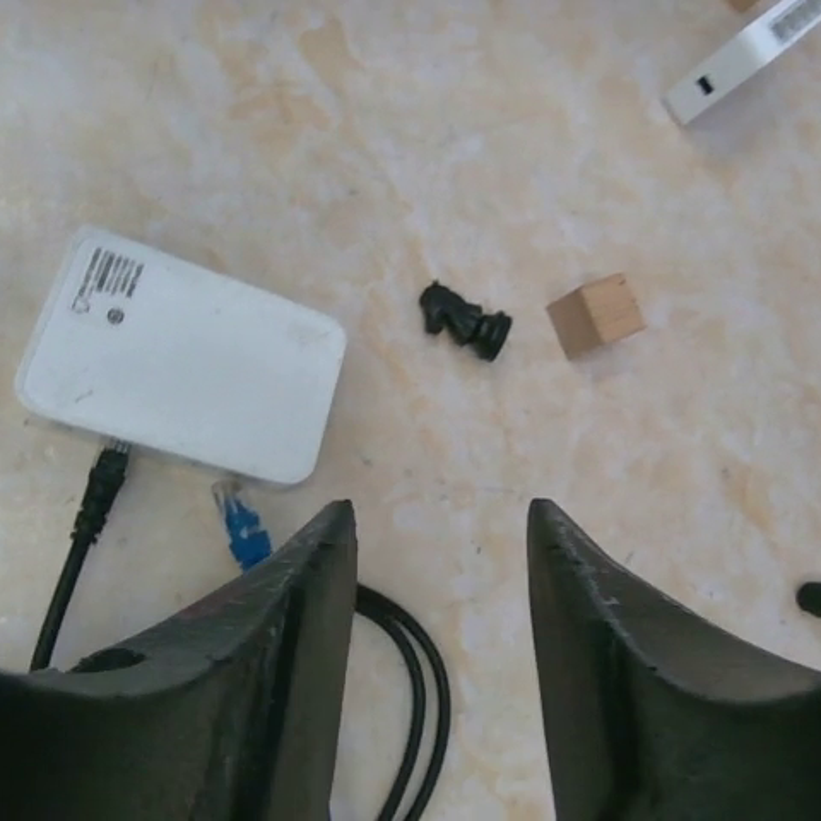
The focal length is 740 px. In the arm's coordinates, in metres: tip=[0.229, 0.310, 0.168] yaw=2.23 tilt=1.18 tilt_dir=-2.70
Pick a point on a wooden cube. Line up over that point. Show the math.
Wooden cube: pixel (596, 315)
Going straight down, the gripper lands at: (253, 560)
Gap right in the image ~ 0.141 m
Gap up in the image ~ 0.115 m
Image right, in the arm's axes = (cos(yaw), sin(yaw)) = (cos(2.23), sin(2.23)) = (-0.612, 0.790)
Image up, in the arm's axes = (-sin(yaw), cos(yaw)) = (-0.790, -0.612)
Move = gap right * image right + gap up * image up = 0.141 * (-0.612, 0.790) + 0.115 * (-0.790, -0.612) = (-0.177, 0.041) m
Target = tip + move = (0.229, 0.310) + (-0.177, 0.041) = (0.052, 0.351) m
Length of the move = sqrt((-0.177)**2 + 0.041**2) = 0.182 m
Lined up already (within 0.02 m)? 0.182 >= 0.02, so no
